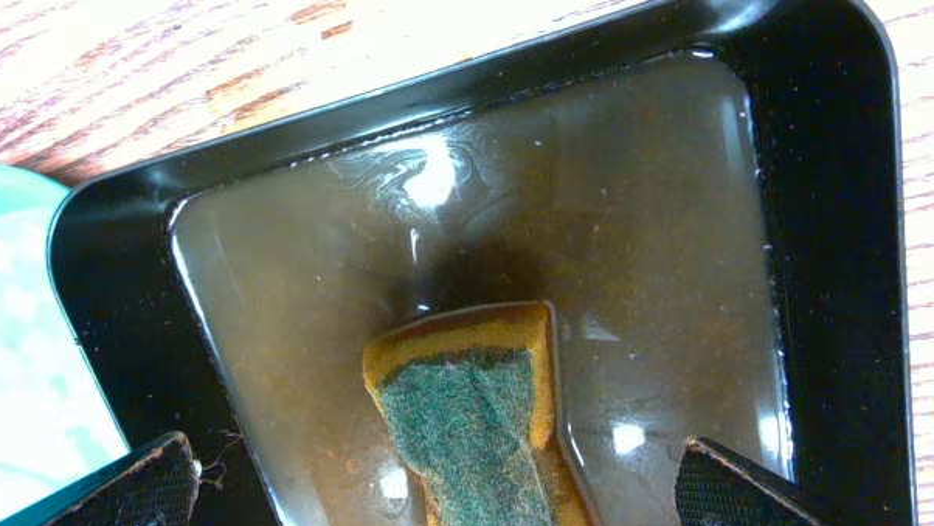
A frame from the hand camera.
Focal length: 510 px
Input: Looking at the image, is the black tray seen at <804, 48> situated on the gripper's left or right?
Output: right
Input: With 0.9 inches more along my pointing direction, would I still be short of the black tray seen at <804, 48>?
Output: Yes.
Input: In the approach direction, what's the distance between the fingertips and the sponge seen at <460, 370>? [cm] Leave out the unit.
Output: 3
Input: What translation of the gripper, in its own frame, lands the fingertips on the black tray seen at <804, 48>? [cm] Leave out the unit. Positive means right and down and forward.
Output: (8, -7, 4)
